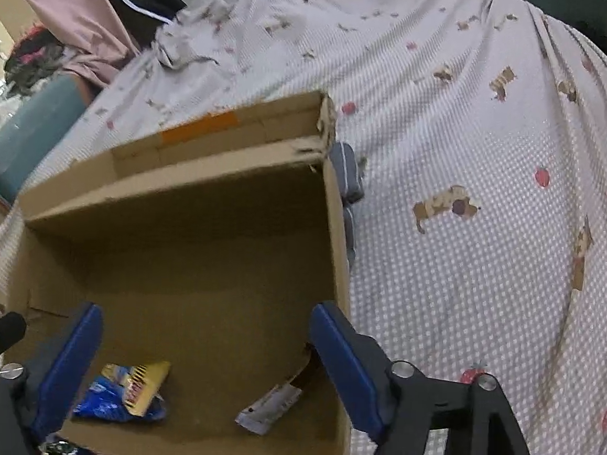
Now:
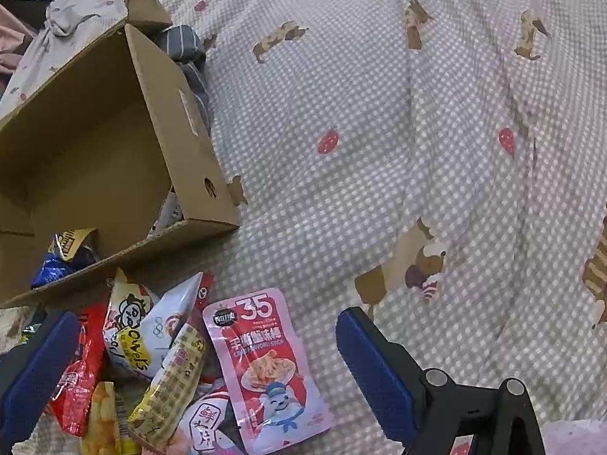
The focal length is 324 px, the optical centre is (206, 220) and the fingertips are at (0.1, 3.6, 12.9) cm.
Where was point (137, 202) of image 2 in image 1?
[239, 366]
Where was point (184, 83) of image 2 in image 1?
[344, 238]
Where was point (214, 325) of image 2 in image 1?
out of view
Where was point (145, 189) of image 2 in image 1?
[255, 356]
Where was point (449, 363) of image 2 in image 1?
out of view
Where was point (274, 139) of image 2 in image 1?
[418, 351]
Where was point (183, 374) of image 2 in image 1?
out of view
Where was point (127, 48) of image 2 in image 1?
[323, 196]
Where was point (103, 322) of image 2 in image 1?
out of view
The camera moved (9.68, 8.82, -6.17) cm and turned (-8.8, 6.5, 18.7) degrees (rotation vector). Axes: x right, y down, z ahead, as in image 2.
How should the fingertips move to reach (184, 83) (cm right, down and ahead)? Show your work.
In image 1: (344, 238)
Lens distortion: too large to triangulate
Depth ≈ 30.2 cm
Right of the camera ≈ -2.2 cm
Down from the camera ≈ -13.6 cm
Offset = (right, down, depth) - fingertips = (-2.2, -13.6, 30.2) - (0.1, 3.6, 12.9) = (-2.3, -17.2, 17.3) cm
Between the fingers? no
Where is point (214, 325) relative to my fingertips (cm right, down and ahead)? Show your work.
In image 1: out of view, so can't triangulate
Depth ≈ 20.7 cm
Right of the camera ≈ 0.5 cm
Down from the camera ≈ 7.0 cm
Offset = (right, down, depth) - fingertips = (0.5, 7.0, 20.7) - (0.1, 3.6, 12.9) = (0.4, 3.4, 7.8) cm
Between the fingers? no
